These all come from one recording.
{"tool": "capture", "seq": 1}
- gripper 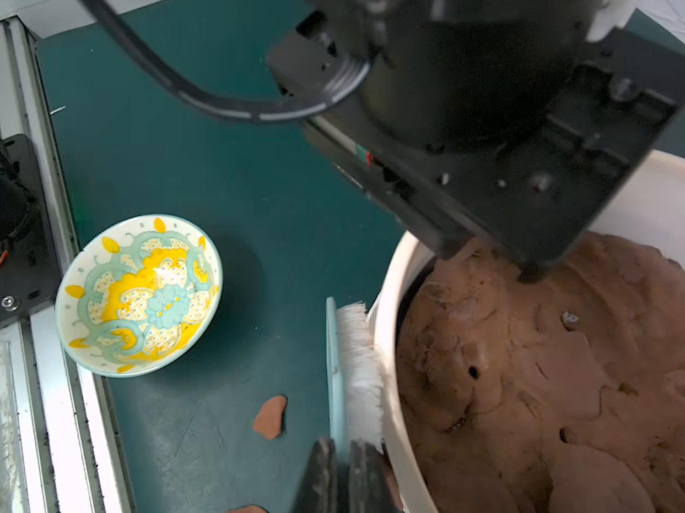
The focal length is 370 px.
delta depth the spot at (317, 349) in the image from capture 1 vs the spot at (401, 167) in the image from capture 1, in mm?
Around 216 mm

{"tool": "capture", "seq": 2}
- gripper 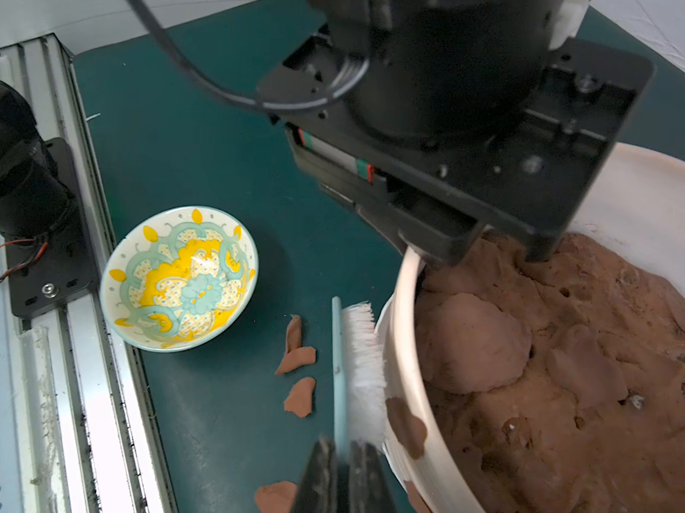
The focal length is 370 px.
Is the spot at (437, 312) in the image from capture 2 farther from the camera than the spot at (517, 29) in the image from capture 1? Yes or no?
Yes

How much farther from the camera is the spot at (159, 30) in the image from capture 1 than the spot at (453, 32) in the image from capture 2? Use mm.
421 mm

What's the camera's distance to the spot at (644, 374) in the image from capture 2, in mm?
Around 207 mm

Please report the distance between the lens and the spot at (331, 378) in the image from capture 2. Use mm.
Around 321 mm

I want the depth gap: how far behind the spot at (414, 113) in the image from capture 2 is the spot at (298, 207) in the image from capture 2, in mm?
Around 302 mm

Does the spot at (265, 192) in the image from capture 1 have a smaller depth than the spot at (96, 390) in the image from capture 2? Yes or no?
No

